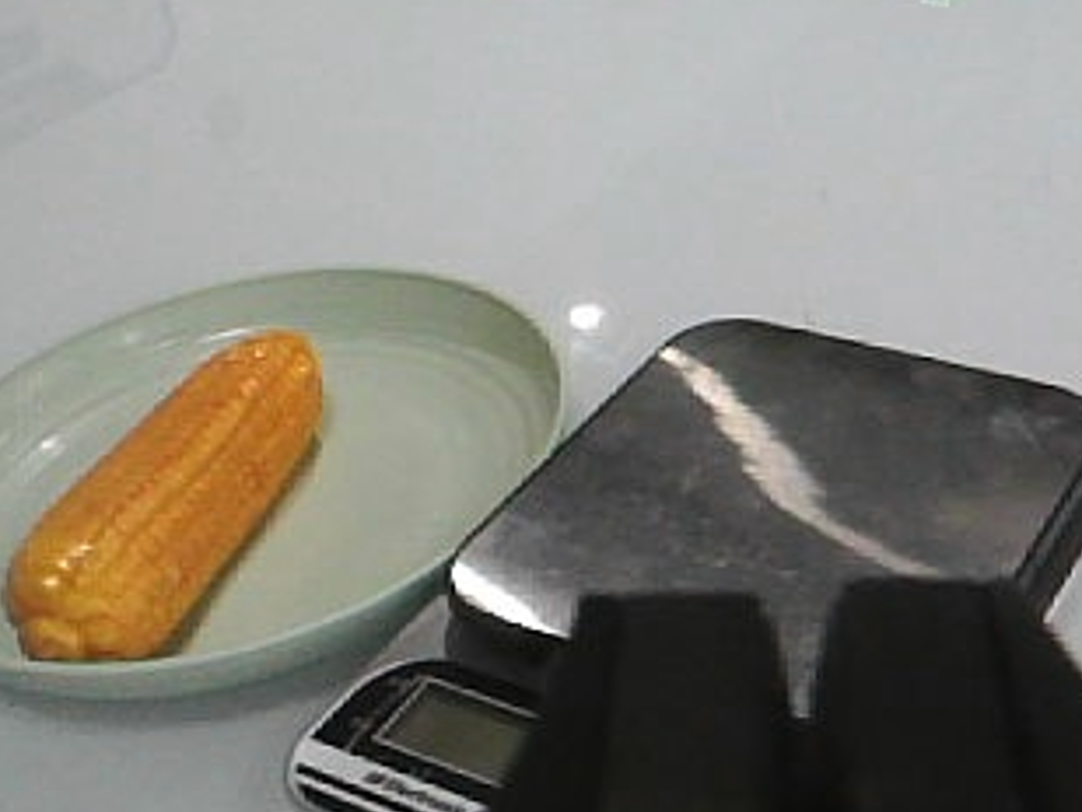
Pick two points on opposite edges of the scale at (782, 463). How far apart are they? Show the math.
Actual span ≈ 20.7 cm
Edge pixels: (328, 711), (1053, 385)
Span in the image = sqrt((1053 - 328)^2 + (711 - 385)^2) = 795 px
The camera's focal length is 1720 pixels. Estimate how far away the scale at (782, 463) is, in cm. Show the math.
Distance = focal length * actual span / span in the image = 1720 * 20.7 / 795 = 44.8 cm
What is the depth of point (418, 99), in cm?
79.8
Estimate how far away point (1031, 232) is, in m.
0.636
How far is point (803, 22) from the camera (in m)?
0.840
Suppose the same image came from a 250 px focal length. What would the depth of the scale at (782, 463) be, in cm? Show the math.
Distance = focal length * actual span / span in the image = 250 * 20.7 / 795 = 6.5 cm
